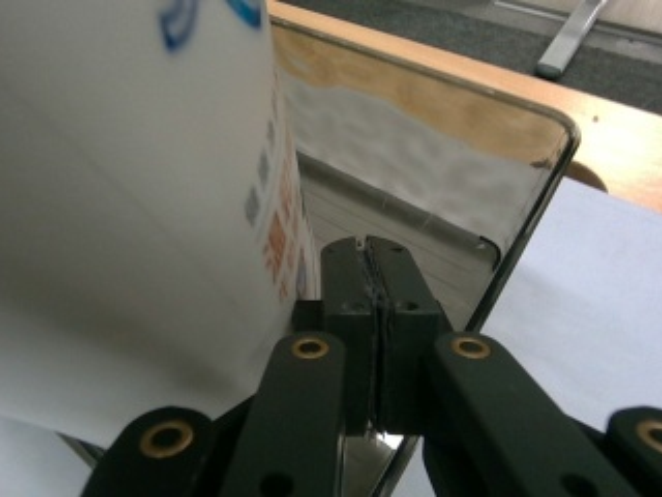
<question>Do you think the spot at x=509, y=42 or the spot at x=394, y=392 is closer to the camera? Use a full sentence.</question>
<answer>The nearer to the camera, of the spot at x=509, y=42 and the spot at x=394, y=392, is the spot at x=394, y=392.</answer>
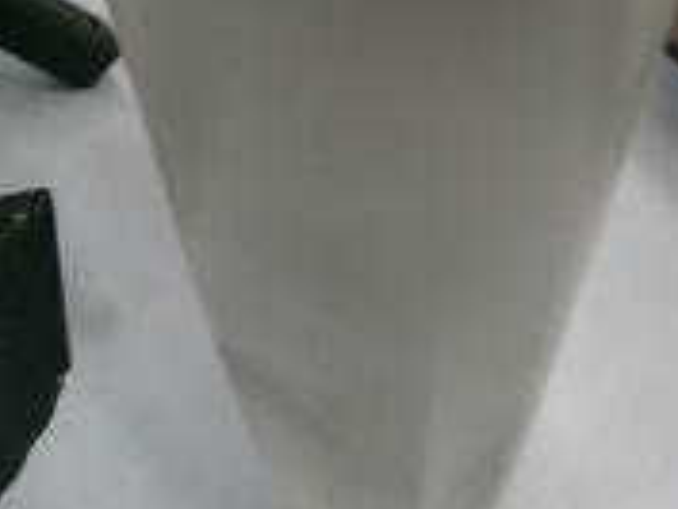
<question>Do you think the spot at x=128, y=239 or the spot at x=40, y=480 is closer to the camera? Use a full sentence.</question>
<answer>The nearer to the camera, of the spot at x=128, y=239 and the spot at x=40, y=480, is the spot at x=40, y=480.</answer>
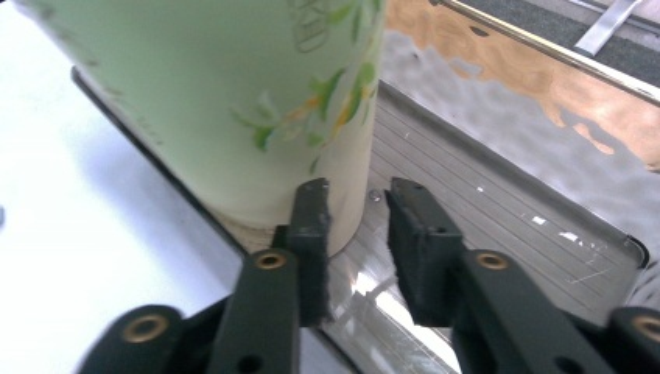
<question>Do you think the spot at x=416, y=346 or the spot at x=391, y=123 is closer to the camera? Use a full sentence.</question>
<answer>The nearer to the camera, of the spot at x=416, y=346 and the spot at x=391, y=123, is the spot at x=416, y=346.</answer>
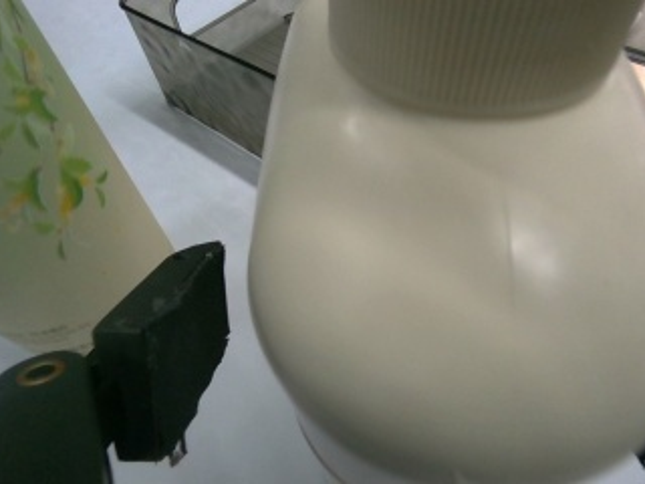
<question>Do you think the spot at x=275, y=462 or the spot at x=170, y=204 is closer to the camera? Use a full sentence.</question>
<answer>The nearer to the camera, of the spot at x=275, y=462 and the spot at x=170, y=204, is the spot at x=275, y=462.</answer>
